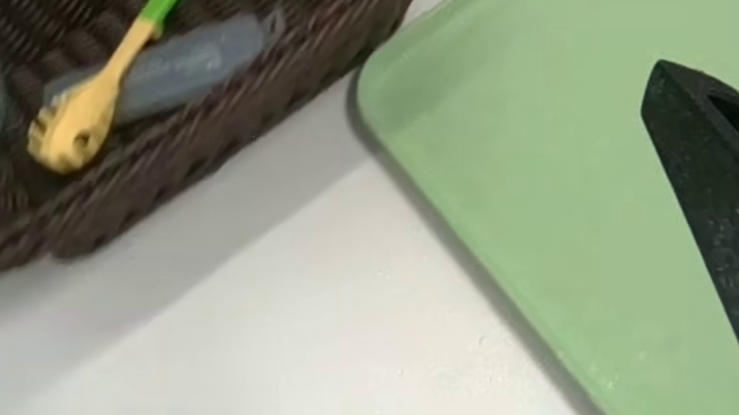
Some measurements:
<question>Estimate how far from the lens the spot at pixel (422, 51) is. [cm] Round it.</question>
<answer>46 cm.</answer>
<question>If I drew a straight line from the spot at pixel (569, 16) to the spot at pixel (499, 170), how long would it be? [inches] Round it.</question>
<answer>4 in.</answer>
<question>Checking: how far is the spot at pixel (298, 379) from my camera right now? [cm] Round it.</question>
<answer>42 cm.</answer>
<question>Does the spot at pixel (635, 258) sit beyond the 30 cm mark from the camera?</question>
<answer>Yep.</answer>
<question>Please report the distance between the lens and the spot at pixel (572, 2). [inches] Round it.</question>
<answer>18 in.</answer>
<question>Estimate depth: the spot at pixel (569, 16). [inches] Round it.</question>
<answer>18 in.</answer>
